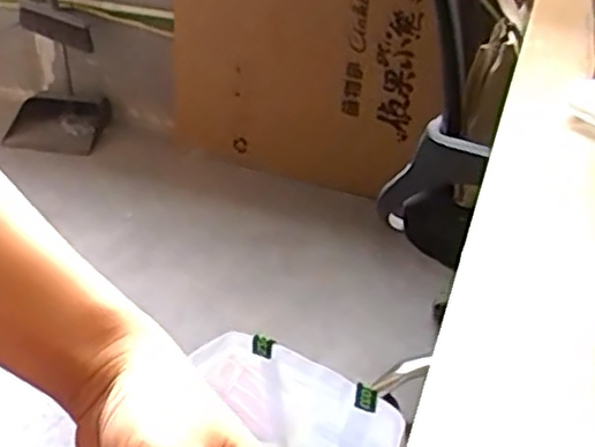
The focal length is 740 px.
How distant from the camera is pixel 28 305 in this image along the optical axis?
0.280 m

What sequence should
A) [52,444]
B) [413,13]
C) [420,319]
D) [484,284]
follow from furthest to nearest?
[413,13]
[420,319]
[52,444]
[484,284]

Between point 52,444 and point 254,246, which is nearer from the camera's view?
point 52,444

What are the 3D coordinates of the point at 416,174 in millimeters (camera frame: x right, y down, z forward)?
(175, -72, 1103)

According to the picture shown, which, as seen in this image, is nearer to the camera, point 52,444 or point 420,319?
point 52,444

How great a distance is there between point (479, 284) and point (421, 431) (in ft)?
1.142

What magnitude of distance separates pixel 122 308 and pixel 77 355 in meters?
0.024

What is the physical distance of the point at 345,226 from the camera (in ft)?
6.686

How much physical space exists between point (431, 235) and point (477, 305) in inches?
5.60

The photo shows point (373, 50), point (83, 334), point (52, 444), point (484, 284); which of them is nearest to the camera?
point (83, 334)

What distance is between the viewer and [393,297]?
5.652 feet

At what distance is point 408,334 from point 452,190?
55.4 cm

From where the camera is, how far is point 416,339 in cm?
159.0

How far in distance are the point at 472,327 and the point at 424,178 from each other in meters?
0.287

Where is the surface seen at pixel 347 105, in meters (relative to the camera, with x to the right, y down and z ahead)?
(0.140, -0.332, 2.090)

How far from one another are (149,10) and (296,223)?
0.839 m

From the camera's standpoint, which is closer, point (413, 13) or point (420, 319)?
point (420, 319)

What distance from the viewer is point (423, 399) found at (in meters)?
1.394

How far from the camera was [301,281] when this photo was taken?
178.3 centimetres

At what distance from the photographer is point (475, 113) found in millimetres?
1053

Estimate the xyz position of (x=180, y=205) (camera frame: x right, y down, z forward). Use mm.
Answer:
(-335, -53, 2115)

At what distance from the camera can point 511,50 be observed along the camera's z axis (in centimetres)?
100.5

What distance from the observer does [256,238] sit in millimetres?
2040
